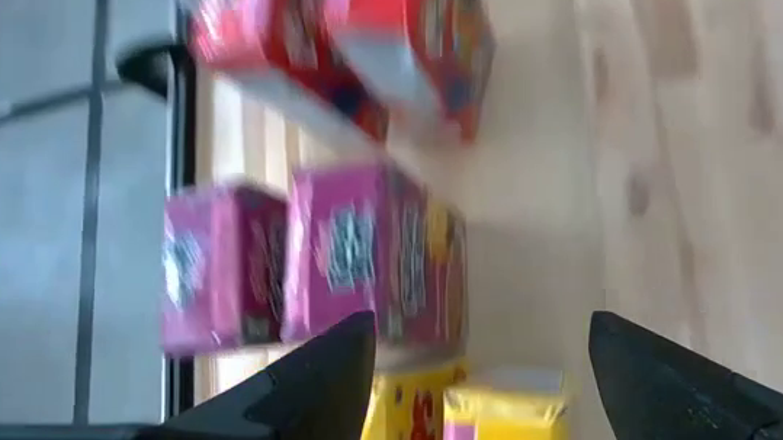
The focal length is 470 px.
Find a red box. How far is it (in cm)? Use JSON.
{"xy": [411, 37], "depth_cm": 20.0}
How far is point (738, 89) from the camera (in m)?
0.39
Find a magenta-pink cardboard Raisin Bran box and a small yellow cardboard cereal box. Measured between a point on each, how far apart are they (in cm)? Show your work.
Magenta-pink cardboard Raisin Bran box: pixel (225, 220), depth: about 19.3 cm
Small yellow cardboard cereal box: pixel (506, 434), depth: about 14.4 cm
Gap across the image: about 12.9 cm
Depth gap = 19.3 - 14.4 = 4.9 cm
Distance = sqrt(gap across the image^2 + depth gap^2) = sqrt(12.9^2 + 4.9^2) = 13.8 cm
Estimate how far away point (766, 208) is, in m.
0.37
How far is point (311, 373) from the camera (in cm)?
7.2
